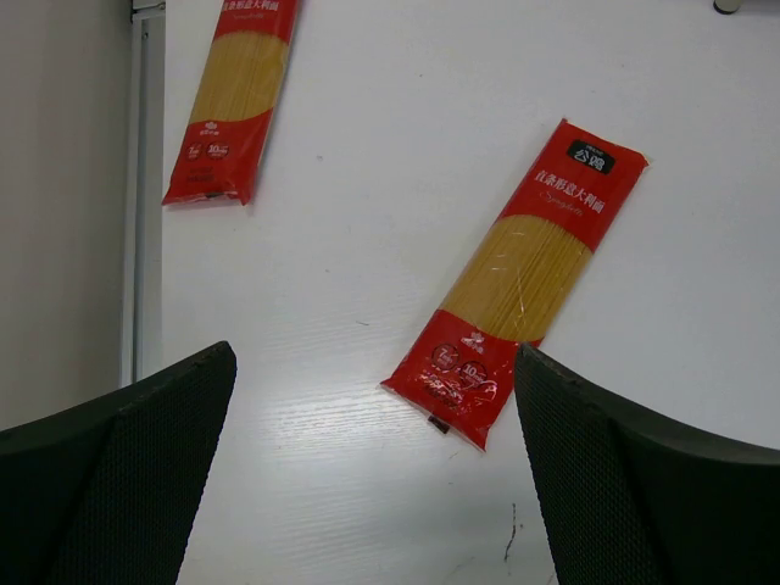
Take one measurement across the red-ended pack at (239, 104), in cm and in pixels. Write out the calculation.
Real size ≈ 7.5 cm
Endpoints: (197, 92), (272, 114)
Apparent size = √((272 − 197)² + (114 − 92)²) = 78 px
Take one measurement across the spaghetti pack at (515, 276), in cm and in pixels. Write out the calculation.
Real size ≈ 7.9 cm
Endpoints: (475, 253), (562, 303)
Apparent size = √((562 − 475)² + (303 − 253)²) = 100 px
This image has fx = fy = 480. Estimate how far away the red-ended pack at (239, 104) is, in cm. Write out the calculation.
Depth = focal length × real size / apparent size = 480 × 7.5 / 78 = 46.2 cm
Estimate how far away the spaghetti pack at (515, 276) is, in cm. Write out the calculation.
Depth = focal length × real size / apparent size = 480 × 7.9 / 100 = 37.9 cm
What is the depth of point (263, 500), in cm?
35.8
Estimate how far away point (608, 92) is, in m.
0.457
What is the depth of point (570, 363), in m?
0.379
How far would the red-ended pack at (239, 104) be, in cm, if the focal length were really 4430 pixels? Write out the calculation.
Depth = focal length × real size / apparent size = 4430 × 7.5 / 78 = 426.0 cm
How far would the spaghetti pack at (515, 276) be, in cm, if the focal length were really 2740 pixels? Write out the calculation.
Depth = focal length × real size / apparent size = 2740 × 7.9 / 100 = 216.5 cm
